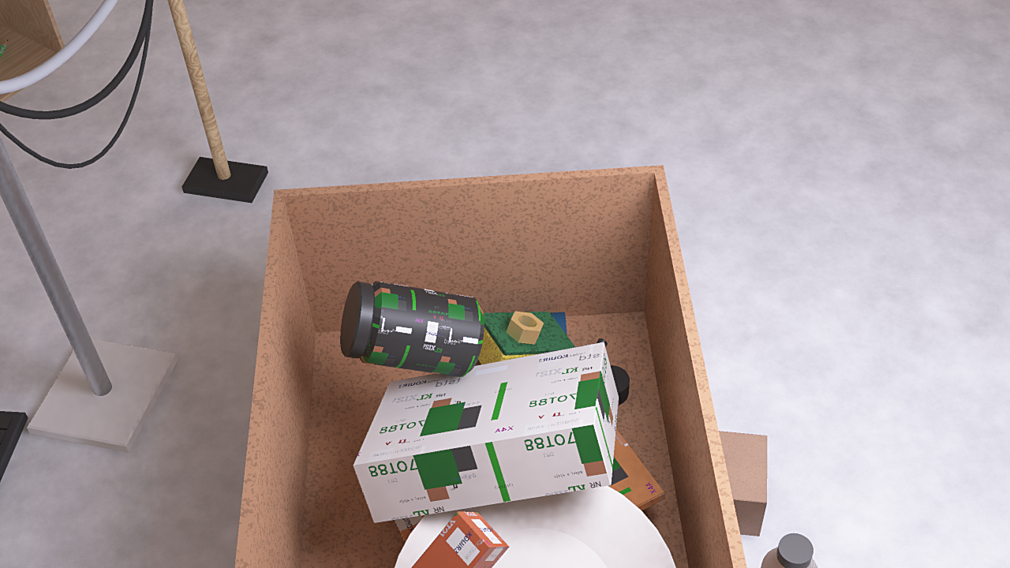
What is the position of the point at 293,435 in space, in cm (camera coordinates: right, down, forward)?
(-20.9, 15.0, 122.2)

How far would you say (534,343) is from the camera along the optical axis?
1.262 meters

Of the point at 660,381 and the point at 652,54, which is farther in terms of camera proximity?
the point at 652,54

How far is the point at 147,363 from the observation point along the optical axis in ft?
4.520

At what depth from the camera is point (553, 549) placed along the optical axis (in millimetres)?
1109

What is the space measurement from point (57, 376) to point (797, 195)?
90.6 cm

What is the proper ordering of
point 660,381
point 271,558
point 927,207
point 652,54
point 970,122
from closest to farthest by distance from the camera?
point 271,558 → point 660,381 → point 927,207 → point 970,122 → point 652,54

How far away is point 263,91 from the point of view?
5.633 ft

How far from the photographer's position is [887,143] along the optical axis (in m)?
1.599

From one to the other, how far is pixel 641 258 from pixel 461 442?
14.68 inches

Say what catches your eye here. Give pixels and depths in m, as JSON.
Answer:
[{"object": "jar", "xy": [412, 328], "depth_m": 1.137}]

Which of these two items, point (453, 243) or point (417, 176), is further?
point (417, 176)

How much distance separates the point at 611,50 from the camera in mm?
1750

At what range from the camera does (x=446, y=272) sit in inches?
53.18

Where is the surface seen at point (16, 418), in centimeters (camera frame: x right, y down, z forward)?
(-53.0, 14.6, 133.4)

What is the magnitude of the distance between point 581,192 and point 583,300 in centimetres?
17.1

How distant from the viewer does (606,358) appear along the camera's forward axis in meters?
1.177

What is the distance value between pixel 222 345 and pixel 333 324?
5.11 inches
